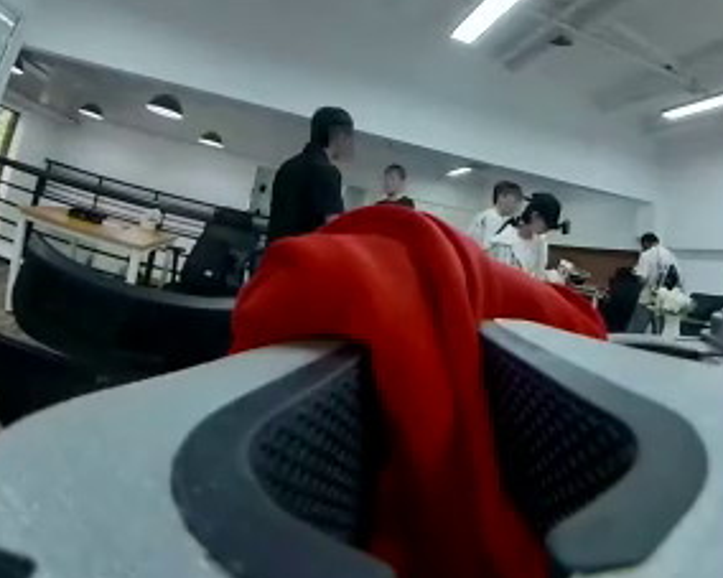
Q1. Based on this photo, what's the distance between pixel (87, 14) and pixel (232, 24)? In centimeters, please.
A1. 169 cm

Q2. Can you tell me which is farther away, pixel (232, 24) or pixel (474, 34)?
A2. Pixel (232, 24)

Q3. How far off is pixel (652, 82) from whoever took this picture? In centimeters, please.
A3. 340 cm

